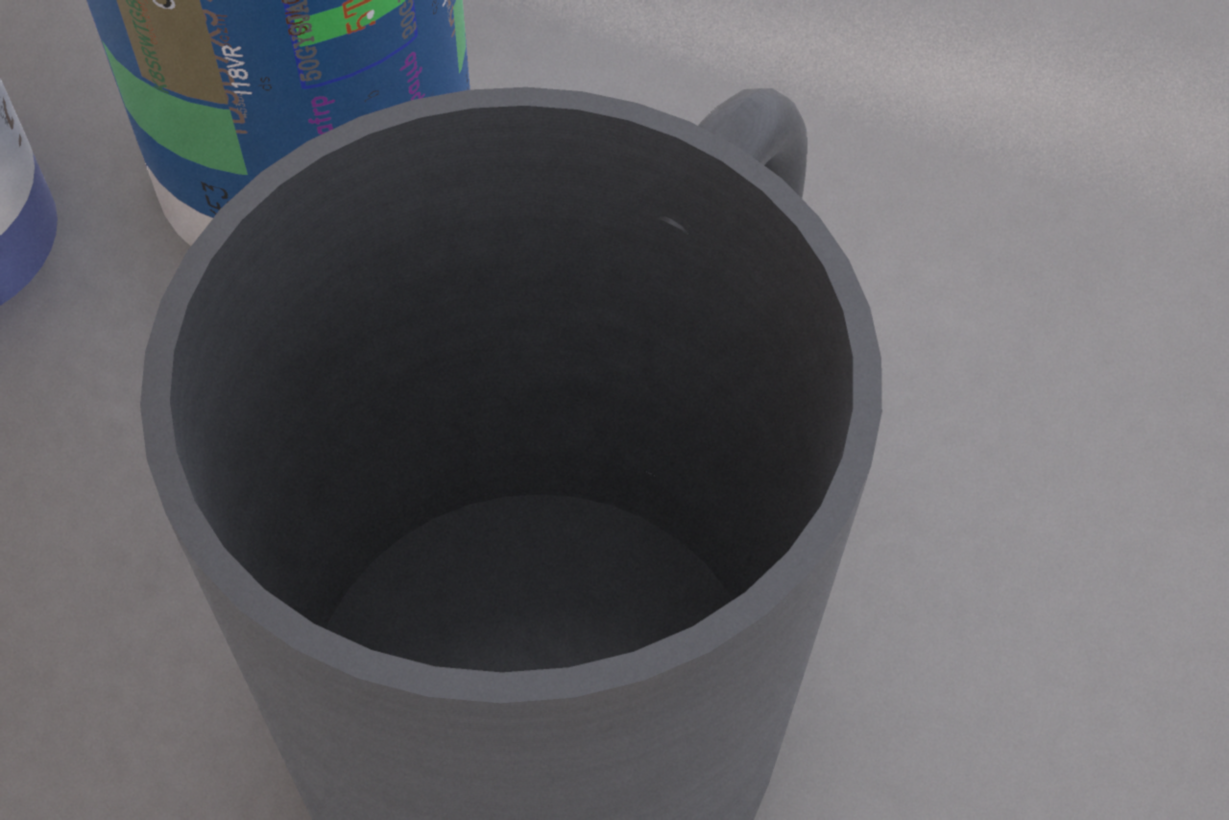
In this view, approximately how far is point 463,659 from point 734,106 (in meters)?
0.10

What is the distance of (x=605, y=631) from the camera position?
244 mm

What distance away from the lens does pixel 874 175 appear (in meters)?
0.30

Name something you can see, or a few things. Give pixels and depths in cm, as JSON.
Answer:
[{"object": "mug", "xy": [520, 451], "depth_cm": 24.5}]

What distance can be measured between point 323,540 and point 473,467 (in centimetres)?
3.0

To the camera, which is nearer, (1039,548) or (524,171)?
(524,171)

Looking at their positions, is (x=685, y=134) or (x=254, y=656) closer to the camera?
(x=254, y=656)

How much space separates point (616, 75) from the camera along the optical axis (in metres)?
0.32

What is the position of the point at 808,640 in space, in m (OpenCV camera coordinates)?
(0.022, 0.026, 0.174)

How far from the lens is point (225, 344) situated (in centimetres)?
17.5

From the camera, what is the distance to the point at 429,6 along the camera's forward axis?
0.25m

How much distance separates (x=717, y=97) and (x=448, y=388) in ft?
0.38

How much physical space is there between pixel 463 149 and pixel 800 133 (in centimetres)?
5.1

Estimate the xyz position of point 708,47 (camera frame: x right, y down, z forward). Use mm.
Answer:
(20, -77, 322)

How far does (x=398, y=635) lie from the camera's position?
0.24 m

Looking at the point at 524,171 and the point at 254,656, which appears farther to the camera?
the point at 524,171

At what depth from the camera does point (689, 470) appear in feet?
0.77

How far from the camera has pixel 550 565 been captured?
0.25m
